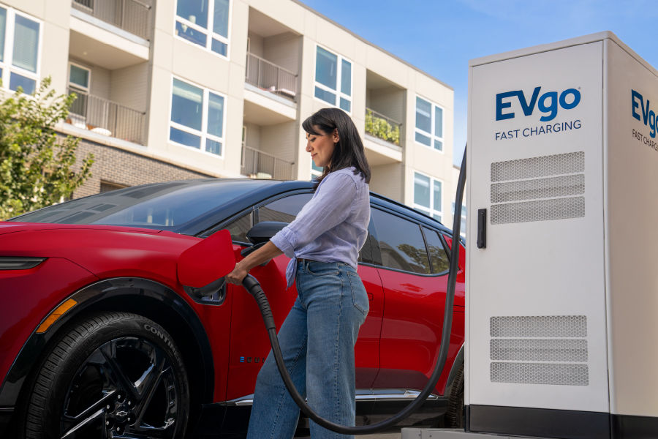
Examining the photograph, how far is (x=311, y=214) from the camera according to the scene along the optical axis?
11.2 feet

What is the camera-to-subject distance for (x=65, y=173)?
1309 cm

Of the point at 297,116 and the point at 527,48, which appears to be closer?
the point at 527,48

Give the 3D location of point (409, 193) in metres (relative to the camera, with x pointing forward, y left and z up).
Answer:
(30.98, -3.21, 1.04)

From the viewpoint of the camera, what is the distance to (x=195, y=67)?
867 inches

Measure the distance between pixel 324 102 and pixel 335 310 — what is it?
2413 cm

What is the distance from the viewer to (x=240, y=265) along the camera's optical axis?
3453 mm

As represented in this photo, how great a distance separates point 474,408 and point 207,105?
65.7 feet

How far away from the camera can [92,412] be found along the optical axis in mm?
3225

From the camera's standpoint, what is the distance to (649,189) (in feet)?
10.3

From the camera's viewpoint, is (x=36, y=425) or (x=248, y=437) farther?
(x=248, y=437)

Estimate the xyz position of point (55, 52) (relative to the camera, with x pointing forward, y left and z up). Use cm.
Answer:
(1845, 652, 399)

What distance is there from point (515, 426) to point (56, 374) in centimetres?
181

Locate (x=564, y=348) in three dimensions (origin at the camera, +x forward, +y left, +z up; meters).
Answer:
(2.90, -0.89, -0.48)

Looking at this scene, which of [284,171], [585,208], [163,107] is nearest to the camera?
[585,208]

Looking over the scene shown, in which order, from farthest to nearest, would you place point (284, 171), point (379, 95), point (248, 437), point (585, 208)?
point (379, 95) > point (284, 171) > point (248, 437) > point (585, 208)

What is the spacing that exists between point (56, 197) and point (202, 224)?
31.0 feet

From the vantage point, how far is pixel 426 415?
5.05 meters

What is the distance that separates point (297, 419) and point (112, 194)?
189cm

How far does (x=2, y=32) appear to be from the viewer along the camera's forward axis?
17438 mm

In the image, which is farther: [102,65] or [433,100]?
[433,100]

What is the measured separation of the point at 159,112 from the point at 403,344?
1724 centimetres

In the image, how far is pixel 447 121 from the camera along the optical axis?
34.0m
